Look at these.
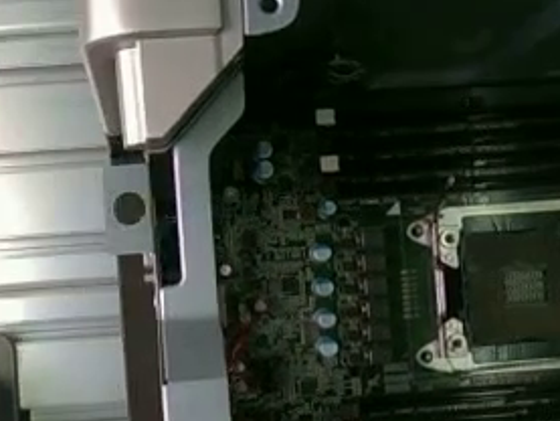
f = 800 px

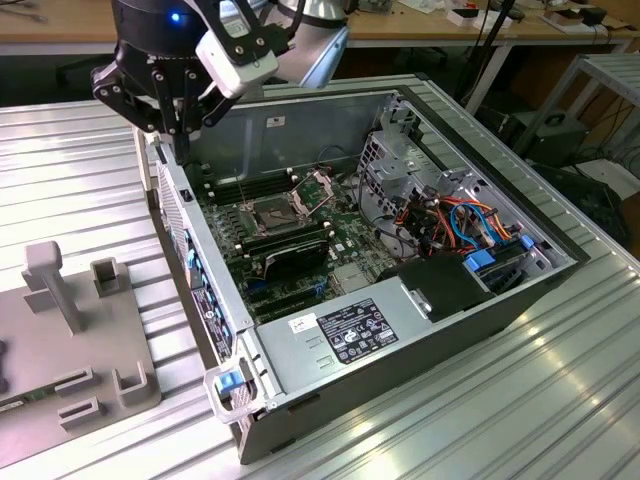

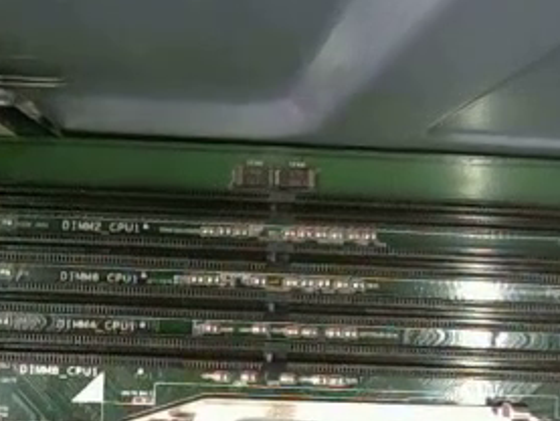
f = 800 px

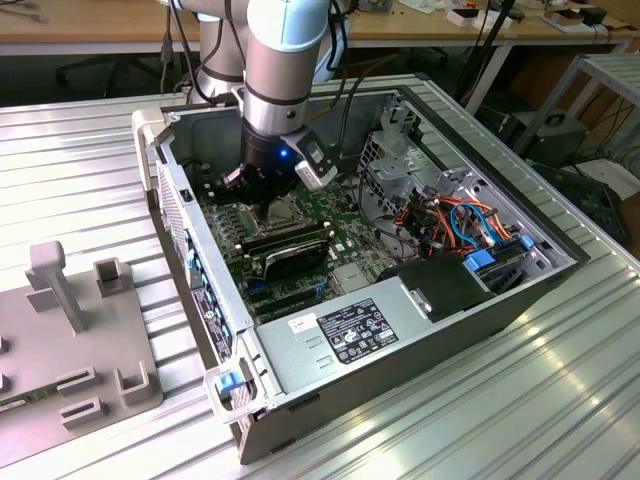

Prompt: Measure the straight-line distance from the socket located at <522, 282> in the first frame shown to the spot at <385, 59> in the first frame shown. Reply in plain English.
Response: The straight-line distance between the socket located at <522, 282> in the first frame shown and the spot at <385, 59> in the first frame shown is 11.8cm.

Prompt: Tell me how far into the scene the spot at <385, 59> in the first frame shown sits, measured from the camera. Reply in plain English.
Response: The camera is separated from the spot at <385, 59> in the first frame shown by 33.7cm.

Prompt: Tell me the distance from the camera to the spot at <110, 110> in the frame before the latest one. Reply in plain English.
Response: From where the picture was taken, the spot at <110, 110> in the frame before the latest one is about 16.5cm away.

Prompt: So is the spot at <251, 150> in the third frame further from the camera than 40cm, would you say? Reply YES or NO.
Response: NO

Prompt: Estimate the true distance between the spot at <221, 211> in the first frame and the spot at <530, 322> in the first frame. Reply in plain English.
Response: Straight-line distance, the spot at <221, 211> in the first frame to the spot at <530, 322> in the first frame: 14.7cm.

